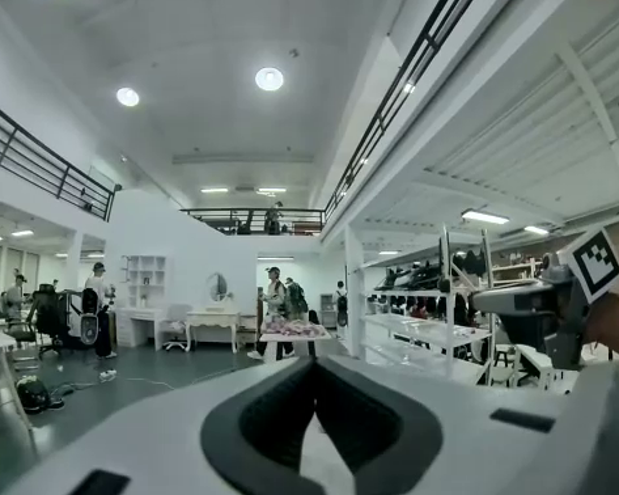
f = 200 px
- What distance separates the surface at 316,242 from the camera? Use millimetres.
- 6440 mm
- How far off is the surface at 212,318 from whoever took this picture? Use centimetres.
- 352.0 cm
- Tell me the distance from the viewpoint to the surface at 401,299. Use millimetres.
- 3151 mm
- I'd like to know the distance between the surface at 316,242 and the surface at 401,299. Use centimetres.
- 371.3 cm
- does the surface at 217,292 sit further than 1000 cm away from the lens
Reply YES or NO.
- NO
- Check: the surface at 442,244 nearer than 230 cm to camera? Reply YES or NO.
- YES
